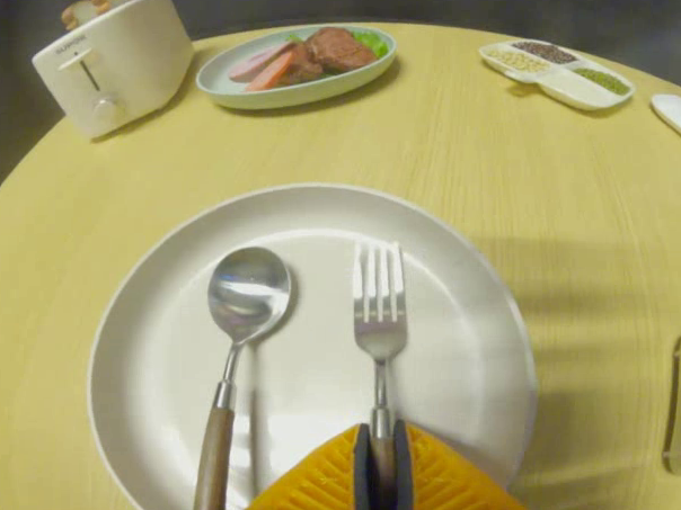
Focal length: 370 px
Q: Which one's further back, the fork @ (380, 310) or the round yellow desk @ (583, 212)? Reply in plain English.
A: That's the round yellow desk.
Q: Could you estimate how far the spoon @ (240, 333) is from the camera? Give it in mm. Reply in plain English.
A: Approximately 179 mm.
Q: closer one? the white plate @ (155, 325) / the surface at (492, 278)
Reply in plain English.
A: Going with the surface at (492, 278).
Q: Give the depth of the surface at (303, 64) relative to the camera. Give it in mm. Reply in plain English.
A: Somewhere near 318 mm.
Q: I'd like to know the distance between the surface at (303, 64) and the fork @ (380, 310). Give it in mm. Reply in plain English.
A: Somewhere around 290 mm.
